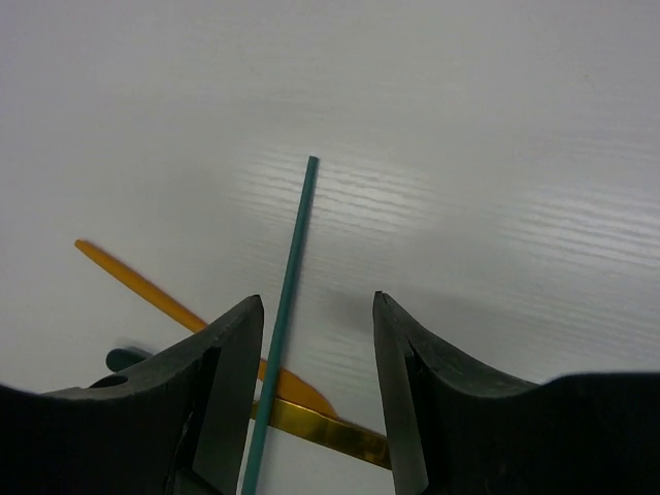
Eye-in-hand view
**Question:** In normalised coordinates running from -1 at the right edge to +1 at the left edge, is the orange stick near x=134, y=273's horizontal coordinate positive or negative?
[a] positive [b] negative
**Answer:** [a] positive

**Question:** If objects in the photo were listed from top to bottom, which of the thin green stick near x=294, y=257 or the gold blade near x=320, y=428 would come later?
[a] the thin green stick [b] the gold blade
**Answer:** [b] the gold blade

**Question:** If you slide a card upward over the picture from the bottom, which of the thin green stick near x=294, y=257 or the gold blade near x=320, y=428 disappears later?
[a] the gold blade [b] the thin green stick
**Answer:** [b] the thin green stick

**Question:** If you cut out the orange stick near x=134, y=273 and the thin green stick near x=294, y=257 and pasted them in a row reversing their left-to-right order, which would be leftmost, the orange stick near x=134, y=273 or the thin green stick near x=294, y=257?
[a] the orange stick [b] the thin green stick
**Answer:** [b] the thin green stick

